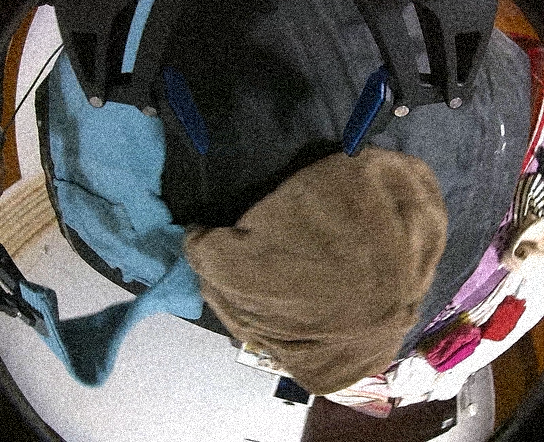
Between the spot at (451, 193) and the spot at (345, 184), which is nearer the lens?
The spot at (345, 184)

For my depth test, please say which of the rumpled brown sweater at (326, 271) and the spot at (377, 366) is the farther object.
The spot at (377, 366)

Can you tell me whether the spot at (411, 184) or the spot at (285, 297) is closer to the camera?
The spot at (411, 184)

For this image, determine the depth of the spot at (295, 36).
Roughly 13.7 cm

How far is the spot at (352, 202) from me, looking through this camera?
Roughly 14.3 cm

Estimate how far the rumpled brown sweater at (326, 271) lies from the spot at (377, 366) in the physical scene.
Roughly 18.2 cm

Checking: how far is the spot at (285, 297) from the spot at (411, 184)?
Roughly 13.7 cm

